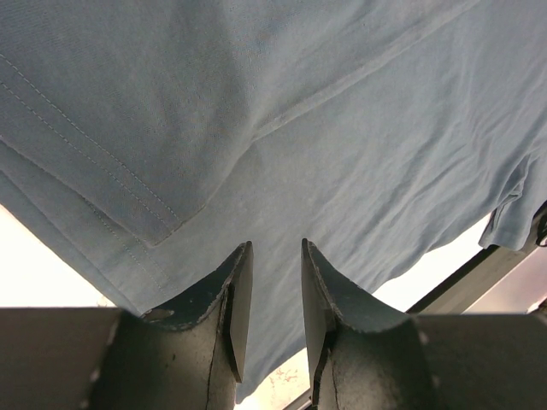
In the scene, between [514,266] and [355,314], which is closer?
[355,314]

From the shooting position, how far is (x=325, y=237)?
247 mm

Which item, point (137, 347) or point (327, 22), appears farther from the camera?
point (327, 22)

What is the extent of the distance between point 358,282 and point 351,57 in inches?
7.78

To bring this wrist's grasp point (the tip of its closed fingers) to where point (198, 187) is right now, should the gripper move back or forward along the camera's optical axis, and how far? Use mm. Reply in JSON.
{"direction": "forward", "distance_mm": 19}

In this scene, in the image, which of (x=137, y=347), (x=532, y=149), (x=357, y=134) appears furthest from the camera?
(x=532, y=149)

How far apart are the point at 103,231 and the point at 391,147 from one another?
0.615ft

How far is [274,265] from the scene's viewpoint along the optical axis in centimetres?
23.3

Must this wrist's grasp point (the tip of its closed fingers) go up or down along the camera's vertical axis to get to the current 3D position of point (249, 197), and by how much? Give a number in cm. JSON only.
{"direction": "up", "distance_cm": 2.3}

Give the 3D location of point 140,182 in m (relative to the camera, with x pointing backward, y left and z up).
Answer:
(-0.151, 0.062, 0.011)

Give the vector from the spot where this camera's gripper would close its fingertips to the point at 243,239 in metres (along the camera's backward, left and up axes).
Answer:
(-0.055, 0.020, -0.002)

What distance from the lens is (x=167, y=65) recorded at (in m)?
0.133

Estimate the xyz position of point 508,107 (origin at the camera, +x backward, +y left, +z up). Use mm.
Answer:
(-295, -205, 88)

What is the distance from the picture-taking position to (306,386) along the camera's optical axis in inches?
14.63

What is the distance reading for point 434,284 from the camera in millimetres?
425

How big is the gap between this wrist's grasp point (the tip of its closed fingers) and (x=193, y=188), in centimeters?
5.2

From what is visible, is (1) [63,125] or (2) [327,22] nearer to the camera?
(1) [63,125]

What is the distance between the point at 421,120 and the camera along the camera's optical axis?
23.6 centimetres

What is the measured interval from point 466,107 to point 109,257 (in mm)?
267

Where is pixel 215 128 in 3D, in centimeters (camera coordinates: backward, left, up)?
(-15.7, 2.9, 3.7)

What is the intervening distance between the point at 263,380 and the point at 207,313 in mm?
266

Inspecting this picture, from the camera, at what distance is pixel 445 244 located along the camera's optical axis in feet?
1.154

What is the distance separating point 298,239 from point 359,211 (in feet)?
0.177

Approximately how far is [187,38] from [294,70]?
0.055m

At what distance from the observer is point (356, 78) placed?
187mm

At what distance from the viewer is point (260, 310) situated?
25.0 centimetres

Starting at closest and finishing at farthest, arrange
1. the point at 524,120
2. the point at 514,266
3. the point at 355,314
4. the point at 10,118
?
the point at 355,314 → the point at 10,118 → the point at 524,120 → the point at 514,266
